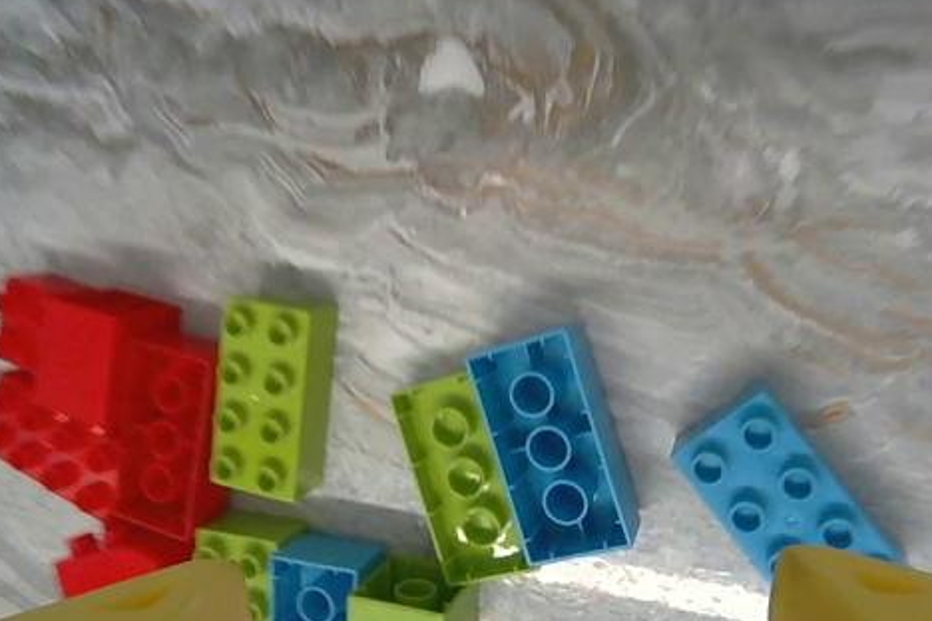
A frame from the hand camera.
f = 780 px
How far across, left or right, is the light blue plastic brick near (540,385) from the jaws, in centimeters? A rough figure will do. Use a full sentence. The TCP must translate sideways to align with the light blue plastic brick near (540,385), by 1 centimetre to the right.
How far across, left or right, is the lime brick near (273,345) from the jaws, in centimeters? A rough figure will do. Use a full sentence. The TCP must translate sideways to align with the lime brick near (273,345), by 7 centimetres to the left.
What's the approach-axis offset to the light blue plastic brick near (540,385) from the fingertips, in centimeters? A rough figure will do. Use a full sentence. In the pointing direction, the distance still to close between the jaws and the light blue plastic brick near (540,385) is 13 centimetres.
